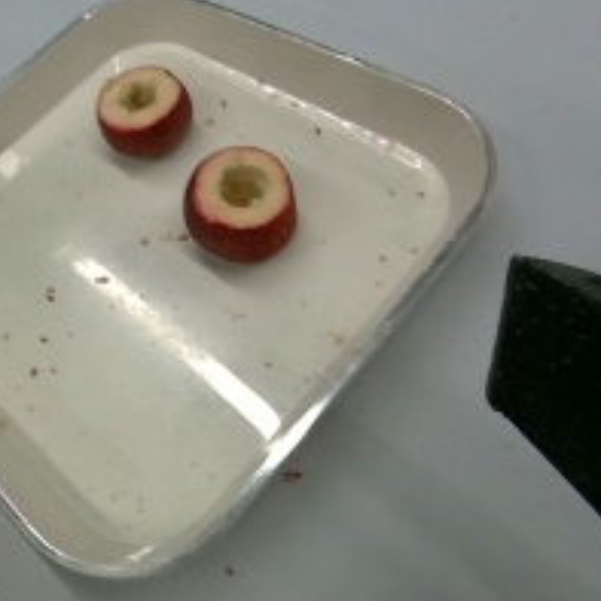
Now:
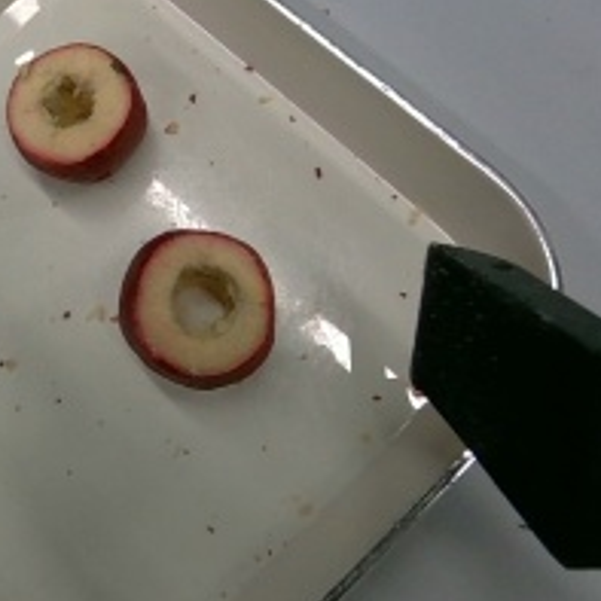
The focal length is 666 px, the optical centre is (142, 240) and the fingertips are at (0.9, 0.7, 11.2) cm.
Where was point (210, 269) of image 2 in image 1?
[244, 168]
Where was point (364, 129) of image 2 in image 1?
[344, 95]
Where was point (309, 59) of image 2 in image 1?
[298, 58]
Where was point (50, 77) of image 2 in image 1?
[124, 86]
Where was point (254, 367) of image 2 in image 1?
[285, 227]
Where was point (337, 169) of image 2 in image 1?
[330, 128]
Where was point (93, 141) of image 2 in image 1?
[156, 113]
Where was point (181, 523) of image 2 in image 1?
[244, 365]
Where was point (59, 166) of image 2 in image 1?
[133, 136]
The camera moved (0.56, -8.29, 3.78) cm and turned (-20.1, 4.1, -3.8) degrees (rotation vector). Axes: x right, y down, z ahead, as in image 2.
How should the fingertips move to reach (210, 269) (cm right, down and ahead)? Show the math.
In image 1: (244, 168)
Lens distortion: small
Without the rotation = (244, 168) rotated by (20.1, -4.1, 3.8) degrees = (217, -80)
Shift in y = -80 - 269 = -349 px
Pixels from centre = -80 - 240 = -320 px
Depth = (focal length * move down - pixels from centre * move ahead) / shift = (666 * (-8.29) - (-320) * 3.78) / (-349) = (-5521.14 - (-1209.6)) / (-349) = -4311.54 / (-349) = 12.4 cm
Right of the camera = (x - centre x) * depth / focal length = (210 - 142) * 12.4 / 666 = 1.3 cm
Down from the camera = (y - centre y) * depth / focal length = (269 - 240) * 12.4 / 666 = 0.5 cm
From the fingertips = (right, down, depth) - fingertips = (1.3, 0.5, 12.4) - (0.9, 0.7, 11.2) = (0.4, -0.2, 1.2) cm
Would the fingertips close on that exact spot? maybe
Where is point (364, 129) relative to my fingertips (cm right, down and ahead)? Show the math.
In image 1: (344, 95)
Lens distortion: small
Without the rotation = (344, 95) rotated by (20.1, -4.1, 3.8) degrees = (337, -161)
Shift in y = -161 - 129 = -290 px
Pixels from centre = -161 - 240 = -401 px
Depth = (focal length * move down - pixels from centre * move ahead) / shift = (666 * (-8.29) - (-401) * 3.78) / (-290) = (-5521.14 - (-1515.78)) / (-290) = -4005.36 / (-290) = 13.8 cm
Right of the camera = (x - centre x) * depth / focal length = (364 - 142) * 13.8 / 666 = 4.6 cm
Down from the camera = (y - centre y) * depth / focal length = (129 - 240) * 13.8 / 666 = -2.3 cm
From the fingertips = (right, down, depth) - fingertips = (4.6, -2.3, 13.8) - (0.9, 0.7, 11.2) = (3.7, -3.0, 2.6) cm
Would the fingertips close on that exact spot? no
